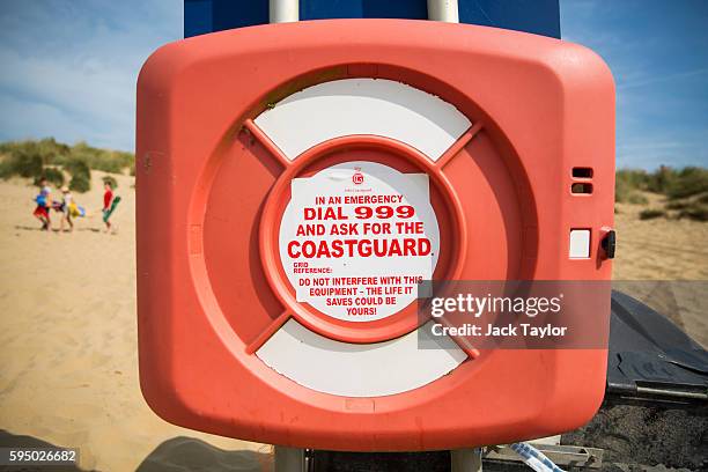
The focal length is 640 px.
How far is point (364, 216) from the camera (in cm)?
116.1
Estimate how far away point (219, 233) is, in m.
1.172
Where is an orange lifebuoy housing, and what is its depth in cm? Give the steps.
Position in the image: (392, 176)
Opposite edges: (139, 290), (611, 159)
Size in the image = √((611 - 139)² + (290 - 159)²) = 490 px
Real size ≈ 88.0 cm
Distance = focal length · real size / size in the image = 640 · 88.0 / 490 = 114.9 cm
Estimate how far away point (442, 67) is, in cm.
112.3
